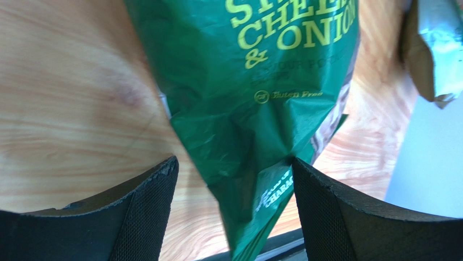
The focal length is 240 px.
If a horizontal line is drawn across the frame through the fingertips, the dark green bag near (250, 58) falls above it.
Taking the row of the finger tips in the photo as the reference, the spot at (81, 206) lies below it.
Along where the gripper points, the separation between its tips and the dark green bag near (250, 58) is 1.3 centimetres.
